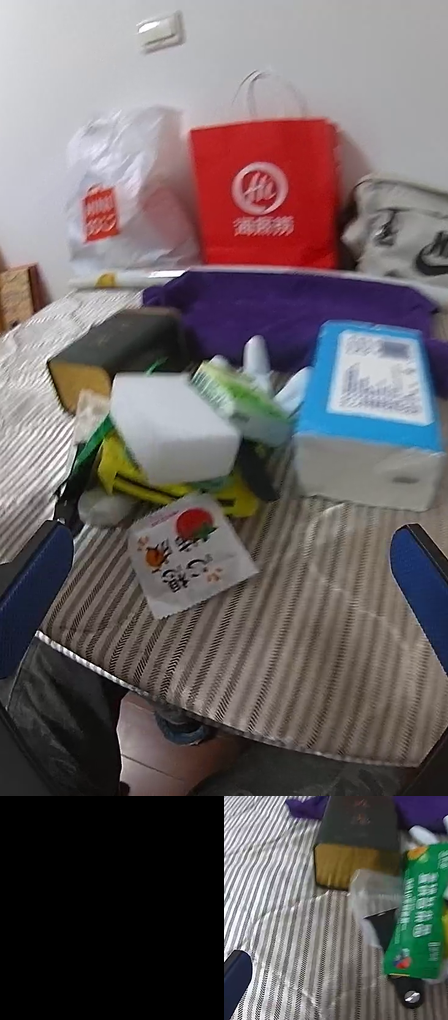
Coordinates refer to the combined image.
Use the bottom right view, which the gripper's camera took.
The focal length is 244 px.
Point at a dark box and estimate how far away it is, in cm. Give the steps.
Location: (359, 835)
Opposite edges: (316, 838), (400, 838)
Size in the image = 400 - 316 = 84 px
Actual size ≈ 7.8 cm
Depth = focal length · actual size / size in the image = 244 · 7.8 / 84 = 22.7 cm
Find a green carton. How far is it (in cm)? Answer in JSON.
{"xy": [418, 910], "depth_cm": 20.2}
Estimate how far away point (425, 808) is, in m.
0.309
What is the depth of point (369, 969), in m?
0.201
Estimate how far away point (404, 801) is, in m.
0.381
